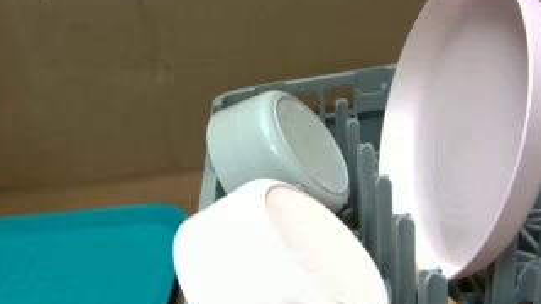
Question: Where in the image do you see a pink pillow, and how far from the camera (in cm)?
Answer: I'd need a view that shows the pink pillow, and this one doesn't.

Question: does the point at (344, 92) sit further than 70 centimetres away from the lens
Answer: nope

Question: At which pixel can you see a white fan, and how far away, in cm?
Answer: I'd need a view that shows the white fan, and this one doesn't.

Question: Give the pixel coordinates of a white bowl.
Answer: (284, 294)

